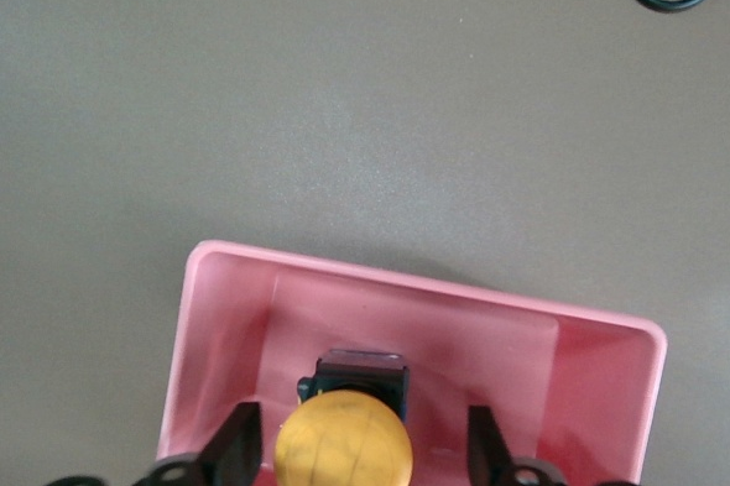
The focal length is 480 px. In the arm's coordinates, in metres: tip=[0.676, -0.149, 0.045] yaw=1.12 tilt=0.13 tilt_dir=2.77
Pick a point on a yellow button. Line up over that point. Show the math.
Yellow button: at (344, 461)
Where the gripper would land: (367, 427)
Error right in the image ≈ -0.004 m
Error up in the image ≈ 0.003 m
Image right, in the arm's axes = (cos(yaw), sin(yaw)) = (cos(1.12), sin(1.12)) = (0.436, 0.900)
Image up, in the arm's axes = (-sin(yaw), cos(yaw)) = (-0.900, 0.436)
Move = error right × image right + error up × image up = -0.004 × (0.436, 0.900) + 0.003 × (-0.900, 0.436) = (-0.004, -0.002) m
New position = tip + move = (0.676, -0.149) + (-0.004, -0.002) = (0.672, -0.151) m
Length of the move = √((-0.004)² + (-0.002)²) = 0.004 m
Lined up to begin with (within 0.02 m)? 0.004 < 0.02, so yes
